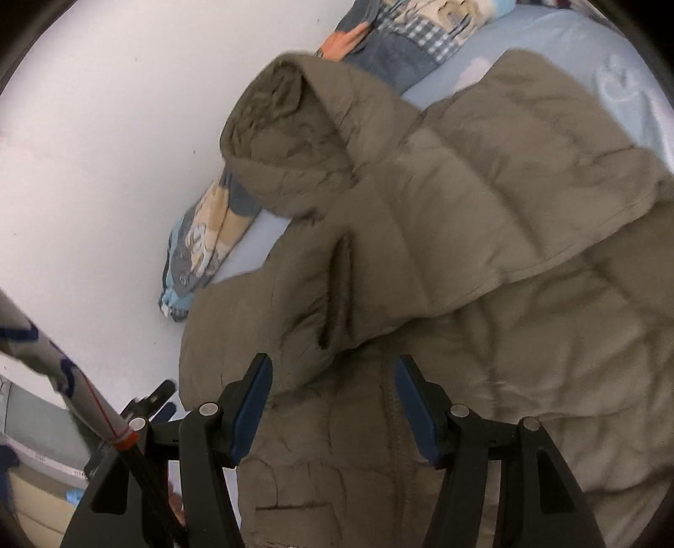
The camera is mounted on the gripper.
**When you look at this photo, can you tell me which of the two, the spot at (396, 425) or the spot at (207, 248), is positioned farther away from the camera that took it?**
the spot at (207, 248)

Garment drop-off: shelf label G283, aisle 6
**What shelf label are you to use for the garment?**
Shelf label G283

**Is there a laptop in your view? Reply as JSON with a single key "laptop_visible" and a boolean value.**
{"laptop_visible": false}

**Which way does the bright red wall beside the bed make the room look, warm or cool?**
The wall isn't red; it's whitish.

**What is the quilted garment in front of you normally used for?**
It is worn to keep a person warm in cold weather.

**How far away from the viewer does the jacket at (484, 316) sit? Measure in inches.**
5.1 in

**What's the camera depth reading for the spot at pixel (447, 382)? Measure in inches.**
5.2 in

**At what distance from the camera does the hood at (287, 127) appear? Measure in inches.**
14.8 in

